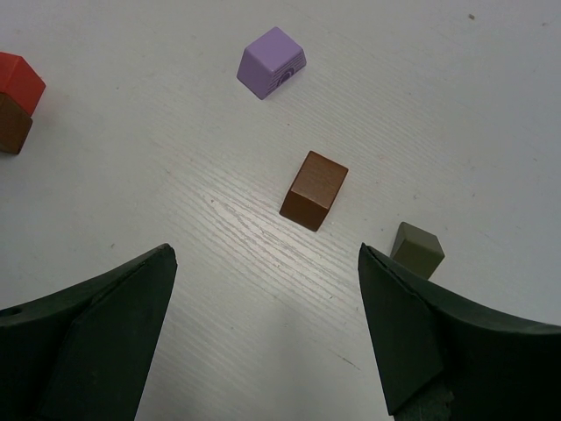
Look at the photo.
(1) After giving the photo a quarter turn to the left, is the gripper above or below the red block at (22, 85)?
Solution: Above.
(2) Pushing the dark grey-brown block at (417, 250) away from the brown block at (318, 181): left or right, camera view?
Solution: Right.
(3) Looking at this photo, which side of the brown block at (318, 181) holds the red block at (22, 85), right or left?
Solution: Left.
